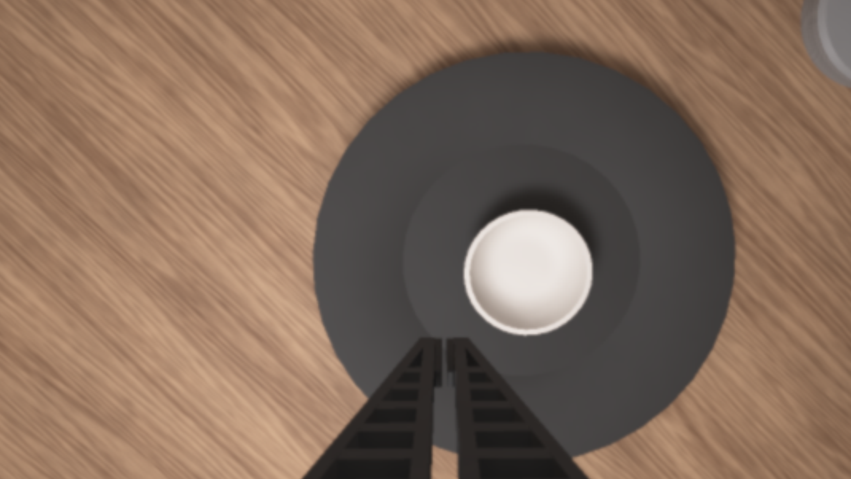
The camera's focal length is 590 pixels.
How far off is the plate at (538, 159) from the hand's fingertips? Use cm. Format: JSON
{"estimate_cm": 24.0}

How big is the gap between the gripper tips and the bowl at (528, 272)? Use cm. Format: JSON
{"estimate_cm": 23.8}

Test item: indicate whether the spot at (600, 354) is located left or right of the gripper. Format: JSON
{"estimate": "right"}

